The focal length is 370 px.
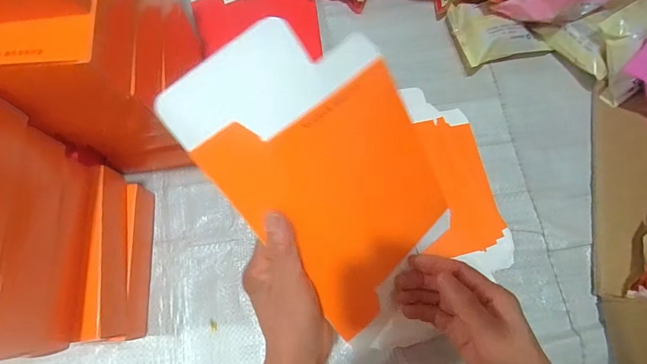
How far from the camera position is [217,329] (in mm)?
385

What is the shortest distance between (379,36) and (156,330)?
1.424 feet

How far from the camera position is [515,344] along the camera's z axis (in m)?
0.260

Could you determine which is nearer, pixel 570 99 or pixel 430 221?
pixel 430 221

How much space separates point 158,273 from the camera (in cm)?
40.4

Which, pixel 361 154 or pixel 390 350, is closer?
pixel 361 154

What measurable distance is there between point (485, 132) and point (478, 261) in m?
0.155

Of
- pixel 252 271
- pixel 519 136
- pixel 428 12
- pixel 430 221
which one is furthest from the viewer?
pixel 428 12

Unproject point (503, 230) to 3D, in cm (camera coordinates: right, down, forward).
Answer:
(19.2, 5.2, 39.8)

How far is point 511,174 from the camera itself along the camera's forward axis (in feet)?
1.404

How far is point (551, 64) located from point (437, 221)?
0.295 meters

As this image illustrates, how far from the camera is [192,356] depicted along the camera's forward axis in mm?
375

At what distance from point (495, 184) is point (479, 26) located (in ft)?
0.642

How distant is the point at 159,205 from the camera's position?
0.426 meters

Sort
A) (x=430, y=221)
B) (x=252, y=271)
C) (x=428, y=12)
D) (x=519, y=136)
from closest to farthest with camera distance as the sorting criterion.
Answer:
1. (x=252, y=271)
2. (x=430, y=221)
3. (x=519, y=136)
4. (x=428, y=12)

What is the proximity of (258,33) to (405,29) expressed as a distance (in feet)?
1.066

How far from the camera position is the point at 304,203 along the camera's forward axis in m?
0.261

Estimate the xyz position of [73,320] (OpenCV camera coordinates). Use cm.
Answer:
(-20.3, 11.2, 30.5)

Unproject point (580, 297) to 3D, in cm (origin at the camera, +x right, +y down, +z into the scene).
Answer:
(26.6, 12.0, 38.5)

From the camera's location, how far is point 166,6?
370mm

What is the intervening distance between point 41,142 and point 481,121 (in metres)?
0.431

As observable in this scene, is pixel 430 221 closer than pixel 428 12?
Yes

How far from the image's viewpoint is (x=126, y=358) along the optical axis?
0.377m
